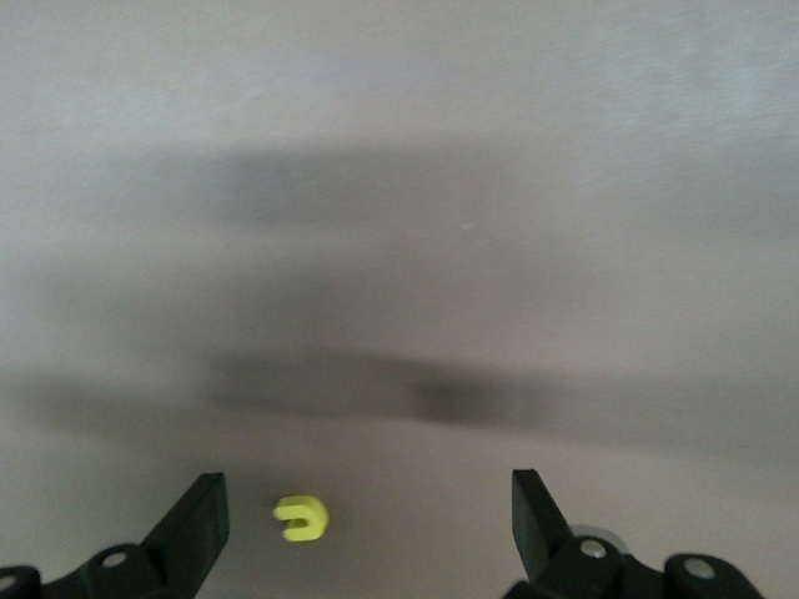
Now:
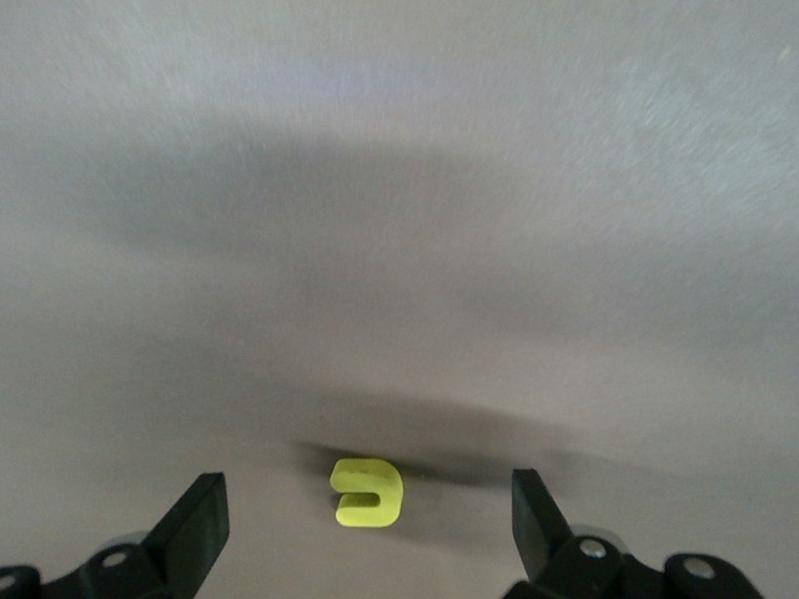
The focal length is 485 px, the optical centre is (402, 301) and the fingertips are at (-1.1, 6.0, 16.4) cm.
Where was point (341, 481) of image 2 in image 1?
[283, 512]
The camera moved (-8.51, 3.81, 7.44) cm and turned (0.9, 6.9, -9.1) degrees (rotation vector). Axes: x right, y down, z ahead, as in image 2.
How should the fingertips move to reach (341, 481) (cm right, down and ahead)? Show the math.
In image 1: (283, 512)
Lens distortion: small
Corrected for the turn = (283, 512) rotated by (-0.9, -6.9, 9.1) degrees = (183, 503)
Shift in x = 183 − 341 = -158 px
Pixels from centre = 183 − 402 = -219 px
Depth = (focal length × move right − pixels from centre × move ahead) / shift = (485 × (-8.51) − (-219) × 7.44) / (-158) = (-4127.35 − (-1629.36)) / (-158) = -2497.99 / (-158) = 15.8 cm
Right of the camera = (x − centre x) × depth / focal length = (341 − 402) × 15.8 / 485 = -2.0 cm
Down from the camera = (y − centre y) × depth / focal length = (481 − 301) × 15.8 / 485 = 5.9 cm
From the fingertips = (right, down, depth) − fingertips = (-2.0, 5.9, 15.8) − (-1.1, 6.0, 16.4) = (-0.9, -0.1, -0.6) cm
Between the fingers? yes
